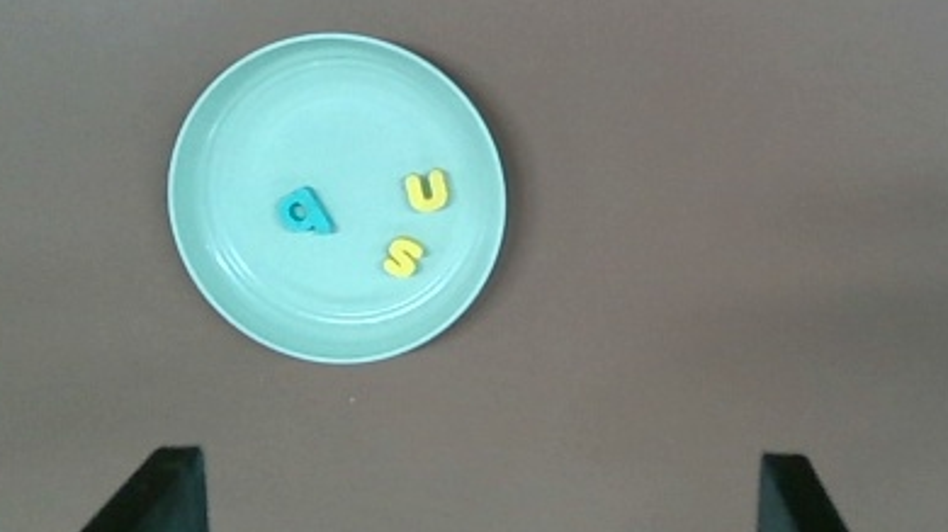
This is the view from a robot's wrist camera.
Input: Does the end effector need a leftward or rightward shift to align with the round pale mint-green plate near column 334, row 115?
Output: Left, as far as I can tell.
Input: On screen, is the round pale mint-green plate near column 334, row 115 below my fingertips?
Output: No.
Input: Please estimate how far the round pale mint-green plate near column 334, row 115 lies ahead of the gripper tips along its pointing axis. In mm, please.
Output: Approx. 405 millimetres.
